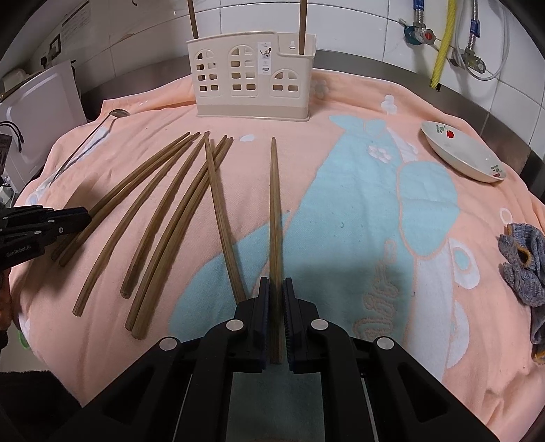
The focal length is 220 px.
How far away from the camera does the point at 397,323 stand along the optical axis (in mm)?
107

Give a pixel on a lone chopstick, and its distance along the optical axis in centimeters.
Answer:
[274,210], 17.0 centimeters

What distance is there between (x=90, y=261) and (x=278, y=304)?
0.162 metres

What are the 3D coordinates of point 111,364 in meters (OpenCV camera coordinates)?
(-0.102, 0.089, 0.083)

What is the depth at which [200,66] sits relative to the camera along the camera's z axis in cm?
25.7

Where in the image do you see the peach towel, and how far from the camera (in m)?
[343, 237], 0.153 m

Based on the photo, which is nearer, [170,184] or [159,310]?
[159,310]

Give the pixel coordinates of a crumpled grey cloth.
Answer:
(528,265)

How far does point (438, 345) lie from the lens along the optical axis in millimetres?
92

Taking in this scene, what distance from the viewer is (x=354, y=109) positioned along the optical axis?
35.4 cm

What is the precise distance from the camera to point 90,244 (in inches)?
5.71

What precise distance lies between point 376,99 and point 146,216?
43.0 centimetres

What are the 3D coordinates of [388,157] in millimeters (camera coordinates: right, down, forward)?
(149, -83, 240)

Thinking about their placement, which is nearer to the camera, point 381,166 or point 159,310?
point 159,310

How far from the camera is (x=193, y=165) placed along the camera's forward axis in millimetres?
218

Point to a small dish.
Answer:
[462, 154]

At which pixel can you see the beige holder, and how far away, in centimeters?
(251, 81), 26.4 centimeters

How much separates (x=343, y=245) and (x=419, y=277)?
0.065 m

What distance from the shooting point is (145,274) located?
12.7 centimetres

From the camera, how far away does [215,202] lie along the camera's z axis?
0.572 feet

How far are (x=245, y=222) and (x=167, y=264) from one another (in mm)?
67

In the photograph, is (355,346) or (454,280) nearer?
(355,346)
